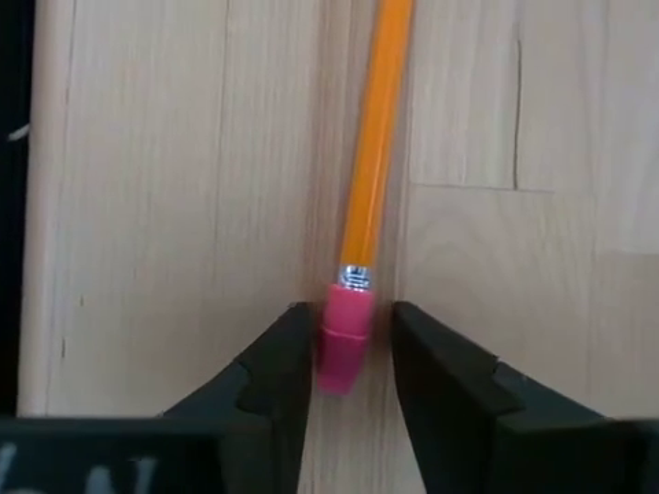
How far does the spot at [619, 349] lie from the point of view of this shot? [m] 0.105
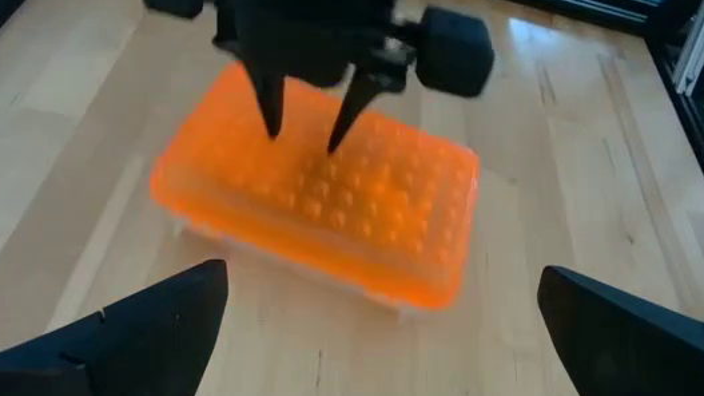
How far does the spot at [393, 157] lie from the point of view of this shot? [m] 0.321
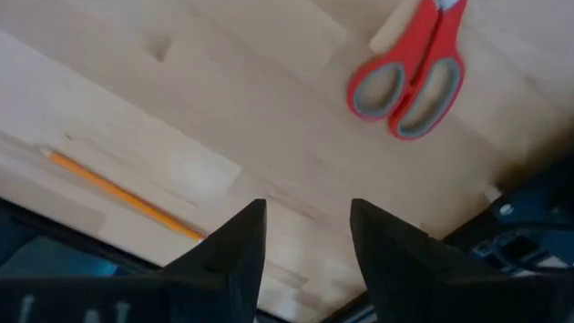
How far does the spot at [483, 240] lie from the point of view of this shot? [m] 0.273
